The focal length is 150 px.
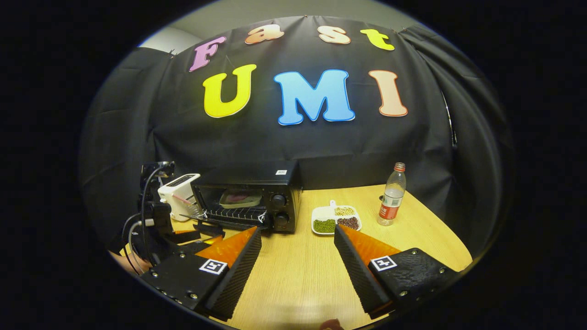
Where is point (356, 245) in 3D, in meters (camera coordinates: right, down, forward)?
(0.049, 0.070, 0.095)

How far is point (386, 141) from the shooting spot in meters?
0.580

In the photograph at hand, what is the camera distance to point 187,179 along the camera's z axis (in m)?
0.512

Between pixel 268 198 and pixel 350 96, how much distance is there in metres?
0.580

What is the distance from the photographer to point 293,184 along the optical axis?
1.339 ft

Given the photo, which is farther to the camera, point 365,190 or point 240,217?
point 365,190

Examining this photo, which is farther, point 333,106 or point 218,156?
point 218,156

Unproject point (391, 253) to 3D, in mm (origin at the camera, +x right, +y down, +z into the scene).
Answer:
(69, 69, 69)

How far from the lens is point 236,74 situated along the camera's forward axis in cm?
56.3

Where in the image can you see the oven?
(250,197)

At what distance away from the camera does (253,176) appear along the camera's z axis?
432mm

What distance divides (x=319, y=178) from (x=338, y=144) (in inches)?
7.95

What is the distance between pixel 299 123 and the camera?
2.009ft

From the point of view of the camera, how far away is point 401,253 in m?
0.061

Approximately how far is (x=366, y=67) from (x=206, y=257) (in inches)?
34.40

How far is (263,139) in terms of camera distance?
0.654 meters

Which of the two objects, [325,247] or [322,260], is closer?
[322,260]

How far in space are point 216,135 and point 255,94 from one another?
0.310 m
